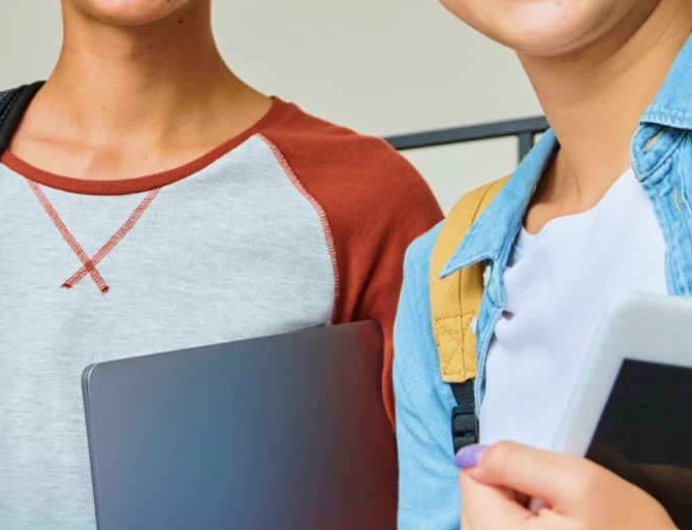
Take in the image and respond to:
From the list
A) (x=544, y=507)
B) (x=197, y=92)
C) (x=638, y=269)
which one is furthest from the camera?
(x=197, y=92)

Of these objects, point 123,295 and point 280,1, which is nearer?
point 123,295

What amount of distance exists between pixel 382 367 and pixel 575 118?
430 millimetres

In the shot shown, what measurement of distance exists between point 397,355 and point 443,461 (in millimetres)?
101

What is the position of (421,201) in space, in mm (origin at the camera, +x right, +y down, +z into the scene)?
(76, -63, 1366)

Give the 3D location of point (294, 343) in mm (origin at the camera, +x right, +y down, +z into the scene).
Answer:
(-44, 69, 1224)

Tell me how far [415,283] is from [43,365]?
394 mm

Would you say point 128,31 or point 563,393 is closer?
point 563,393

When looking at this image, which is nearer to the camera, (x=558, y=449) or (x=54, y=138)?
(x=558, y=449)

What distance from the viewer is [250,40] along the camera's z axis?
3376 mm

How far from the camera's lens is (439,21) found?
3.07 metres

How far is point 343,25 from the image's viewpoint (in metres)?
3.22

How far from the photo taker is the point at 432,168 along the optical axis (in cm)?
252

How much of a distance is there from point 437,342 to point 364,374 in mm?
282

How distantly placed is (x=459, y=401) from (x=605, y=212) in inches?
7.6

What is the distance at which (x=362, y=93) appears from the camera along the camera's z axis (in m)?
3.18

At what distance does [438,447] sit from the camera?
103 centimetres

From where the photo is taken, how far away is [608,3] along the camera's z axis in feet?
2.80

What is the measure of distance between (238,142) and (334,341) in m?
0.24

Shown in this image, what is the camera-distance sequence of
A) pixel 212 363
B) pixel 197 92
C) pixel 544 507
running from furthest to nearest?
pixel 197 92, pixel 212 363, pixel 544 507

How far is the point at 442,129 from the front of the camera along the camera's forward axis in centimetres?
269

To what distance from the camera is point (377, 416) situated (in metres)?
1.30

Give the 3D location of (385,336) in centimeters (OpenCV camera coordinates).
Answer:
(4, 7, 130)
